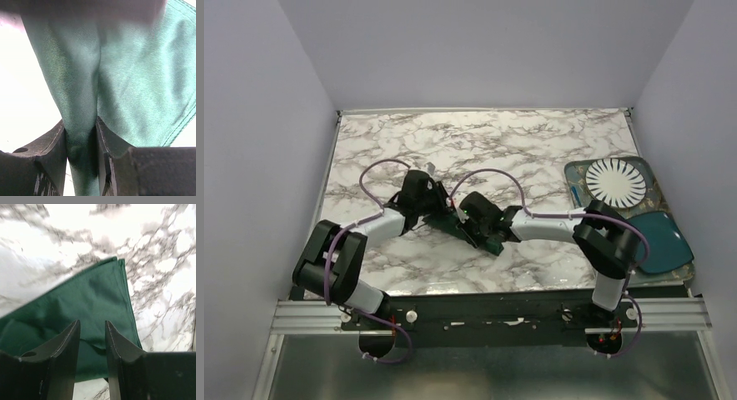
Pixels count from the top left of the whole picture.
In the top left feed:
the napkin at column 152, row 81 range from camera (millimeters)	139
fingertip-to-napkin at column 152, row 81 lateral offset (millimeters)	right: 62
